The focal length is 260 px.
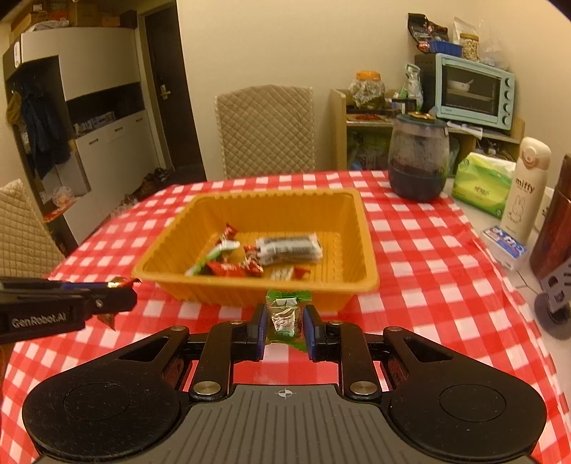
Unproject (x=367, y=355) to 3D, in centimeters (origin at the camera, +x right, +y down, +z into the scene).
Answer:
(2.4, 3.2, 7.2)

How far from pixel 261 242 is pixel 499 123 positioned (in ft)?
4.106

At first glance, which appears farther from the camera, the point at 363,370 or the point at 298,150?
the point at 298,150

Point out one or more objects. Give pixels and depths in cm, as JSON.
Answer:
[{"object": "green-wrapped candy", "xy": [284, 314], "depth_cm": 13.4}]

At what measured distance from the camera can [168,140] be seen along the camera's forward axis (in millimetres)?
2884

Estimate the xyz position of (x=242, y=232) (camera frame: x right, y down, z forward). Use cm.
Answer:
(-7.0, -2.4, 43.7)

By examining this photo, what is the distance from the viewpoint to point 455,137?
0.948 meters

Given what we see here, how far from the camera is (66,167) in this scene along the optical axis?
63.94 inches

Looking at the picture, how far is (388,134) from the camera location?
1.234 meters

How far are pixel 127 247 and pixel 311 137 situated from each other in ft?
2.946

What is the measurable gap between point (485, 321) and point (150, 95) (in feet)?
10.981

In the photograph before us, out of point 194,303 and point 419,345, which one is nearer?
point 419,345

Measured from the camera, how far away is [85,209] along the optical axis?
1.779 metres

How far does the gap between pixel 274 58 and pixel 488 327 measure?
1.335 m

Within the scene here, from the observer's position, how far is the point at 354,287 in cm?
23.3

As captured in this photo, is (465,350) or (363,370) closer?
(363,370)

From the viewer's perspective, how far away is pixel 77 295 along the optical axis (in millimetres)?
107

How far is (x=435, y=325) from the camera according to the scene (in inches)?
10.06
